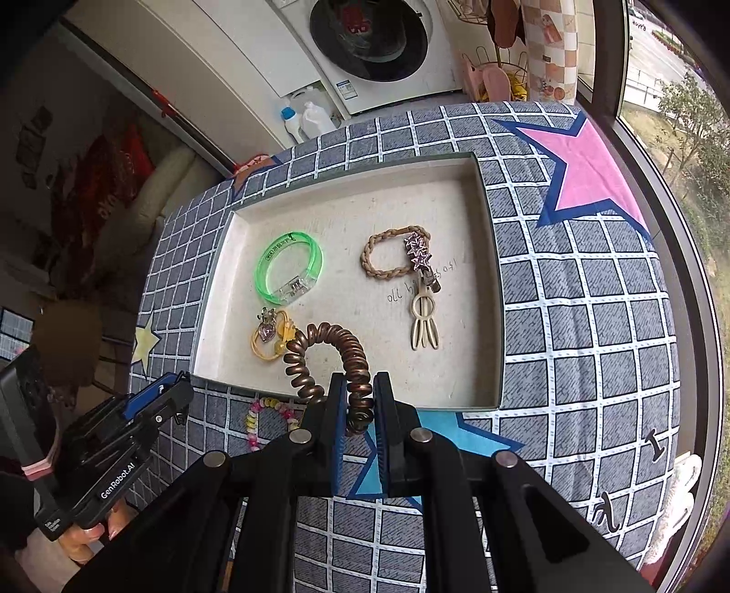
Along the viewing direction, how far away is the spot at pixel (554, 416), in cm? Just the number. 15.3
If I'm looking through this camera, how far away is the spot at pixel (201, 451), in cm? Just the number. 26.9
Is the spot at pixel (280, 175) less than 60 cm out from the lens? yep
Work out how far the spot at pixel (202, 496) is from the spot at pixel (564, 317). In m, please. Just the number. 0.228
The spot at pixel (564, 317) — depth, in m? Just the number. 0.167
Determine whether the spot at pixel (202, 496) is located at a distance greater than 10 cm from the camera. nope
